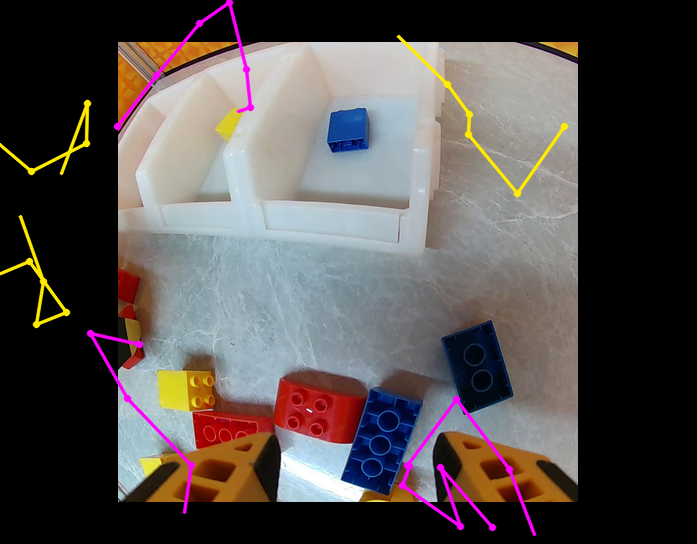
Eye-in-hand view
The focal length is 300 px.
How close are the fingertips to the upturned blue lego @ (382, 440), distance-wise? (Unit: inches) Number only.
3.3
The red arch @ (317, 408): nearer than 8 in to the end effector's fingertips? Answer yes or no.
Yes
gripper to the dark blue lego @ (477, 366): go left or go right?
right
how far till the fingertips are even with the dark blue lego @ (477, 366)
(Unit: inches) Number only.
2.5
